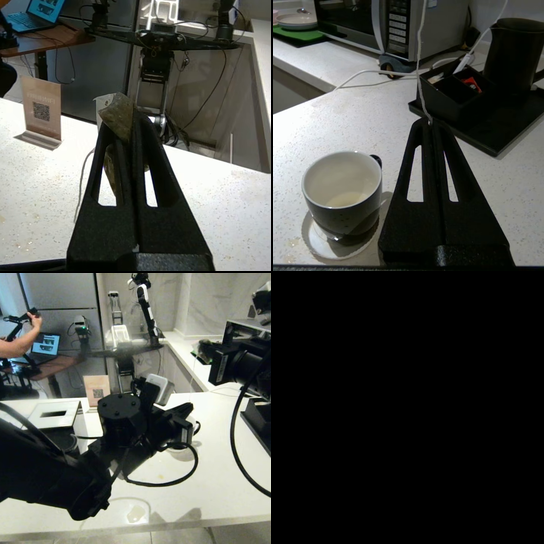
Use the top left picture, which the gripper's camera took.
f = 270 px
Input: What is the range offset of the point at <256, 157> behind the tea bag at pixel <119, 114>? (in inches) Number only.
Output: 32.8
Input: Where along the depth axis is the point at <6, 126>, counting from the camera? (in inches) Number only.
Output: 26.2
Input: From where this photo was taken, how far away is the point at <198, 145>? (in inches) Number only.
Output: 79.3
